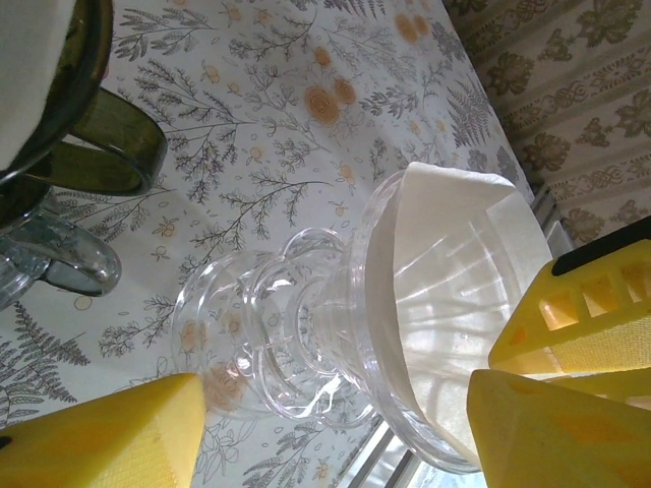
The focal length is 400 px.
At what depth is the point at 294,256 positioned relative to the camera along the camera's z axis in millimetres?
311

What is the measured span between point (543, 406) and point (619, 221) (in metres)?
0.704

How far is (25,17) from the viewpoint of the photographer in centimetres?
6.4

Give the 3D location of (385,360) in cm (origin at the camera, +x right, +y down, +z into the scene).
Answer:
(1.5, 3.0, 10.4)

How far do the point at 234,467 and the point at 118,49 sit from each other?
11.09 inches

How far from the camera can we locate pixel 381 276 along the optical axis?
0.106 m

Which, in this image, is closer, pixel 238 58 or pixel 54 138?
pixel 54 138

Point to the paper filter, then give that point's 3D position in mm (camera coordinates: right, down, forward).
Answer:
(448, 264), at (53, 9, 177)

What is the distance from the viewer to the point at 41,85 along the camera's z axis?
62mm

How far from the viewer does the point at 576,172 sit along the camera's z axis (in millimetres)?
633

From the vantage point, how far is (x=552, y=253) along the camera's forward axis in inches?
24.47

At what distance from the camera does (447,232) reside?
6.68 inches

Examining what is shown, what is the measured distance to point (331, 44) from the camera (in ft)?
1.305

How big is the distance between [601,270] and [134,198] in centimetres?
24.2

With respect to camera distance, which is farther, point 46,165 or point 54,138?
point 46,165

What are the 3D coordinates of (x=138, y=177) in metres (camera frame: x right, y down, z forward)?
(-0.048, -0.017, 0.100)

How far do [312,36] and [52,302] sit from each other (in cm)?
32.1

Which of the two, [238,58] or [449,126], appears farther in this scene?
[449,126]

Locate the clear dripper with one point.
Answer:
(305, 336)
